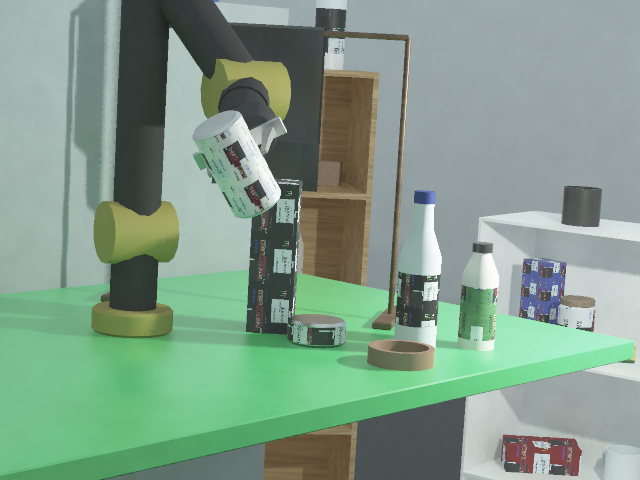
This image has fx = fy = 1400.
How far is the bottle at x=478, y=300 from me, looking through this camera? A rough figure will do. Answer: About 7 feet.
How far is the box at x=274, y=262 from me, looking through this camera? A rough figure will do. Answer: About 7 feet.
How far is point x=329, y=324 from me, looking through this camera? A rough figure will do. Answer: About 7 feet.
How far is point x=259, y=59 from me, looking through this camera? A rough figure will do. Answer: About 7 feet.
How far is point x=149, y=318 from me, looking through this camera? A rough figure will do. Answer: About 7 feet.
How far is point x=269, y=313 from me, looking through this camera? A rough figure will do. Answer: About 7 feet.
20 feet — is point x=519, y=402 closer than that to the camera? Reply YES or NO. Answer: YES.
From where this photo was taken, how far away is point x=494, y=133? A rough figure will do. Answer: About 20 feet.
